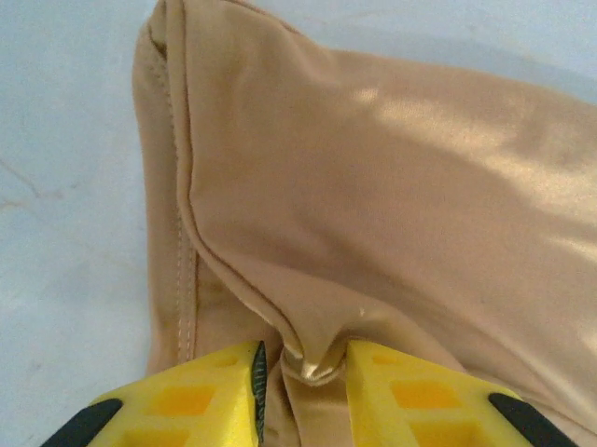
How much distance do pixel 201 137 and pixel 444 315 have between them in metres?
0.08

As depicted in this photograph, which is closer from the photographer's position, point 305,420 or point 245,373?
point 245,373

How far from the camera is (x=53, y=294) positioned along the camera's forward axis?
4.08 inches

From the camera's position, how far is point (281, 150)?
0.09 m

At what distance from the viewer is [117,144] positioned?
96mm

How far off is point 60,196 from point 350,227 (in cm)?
7.8

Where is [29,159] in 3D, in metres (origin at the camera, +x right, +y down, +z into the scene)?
(-0.070, -0.016, 0.094)

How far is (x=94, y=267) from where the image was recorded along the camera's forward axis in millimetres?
103

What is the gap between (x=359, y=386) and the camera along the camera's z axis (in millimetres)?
76

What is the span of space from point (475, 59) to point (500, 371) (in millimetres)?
89

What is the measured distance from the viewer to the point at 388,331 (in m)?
0.10

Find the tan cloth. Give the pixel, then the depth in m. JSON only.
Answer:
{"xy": [373, 186], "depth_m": 0.096}

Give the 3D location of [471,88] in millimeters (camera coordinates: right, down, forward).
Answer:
(45, -35, 95)

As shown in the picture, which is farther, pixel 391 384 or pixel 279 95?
pixel 279 95

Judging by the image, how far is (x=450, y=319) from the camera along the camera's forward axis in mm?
103

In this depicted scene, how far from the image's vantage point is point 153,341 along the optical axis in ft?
0.36

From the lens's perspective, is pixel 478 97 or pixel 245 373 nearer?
pixel 245 373

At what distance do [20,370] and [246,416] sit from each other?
3.14 inches
